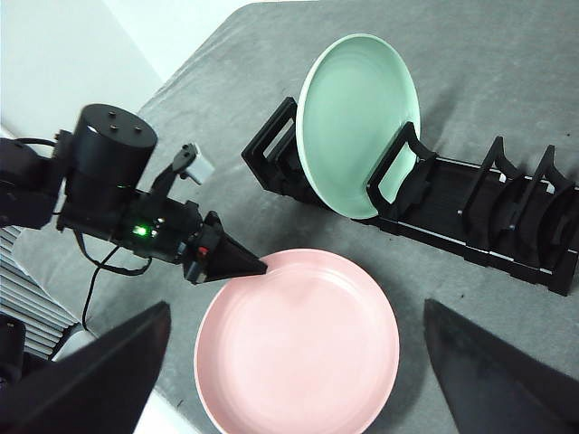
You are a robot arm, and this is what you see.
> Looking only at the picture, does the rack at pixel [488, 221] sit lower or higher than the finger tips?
In the picture, the rack at pixel [488, 221] appears higher than the finger tips.
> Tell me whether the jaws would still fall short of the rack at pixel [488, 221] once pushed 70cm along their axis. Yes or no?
no
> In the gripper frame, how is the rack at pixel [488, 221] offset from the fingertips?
It's 19.7cm to the right, 8.5cm down and 28.6cm forward.
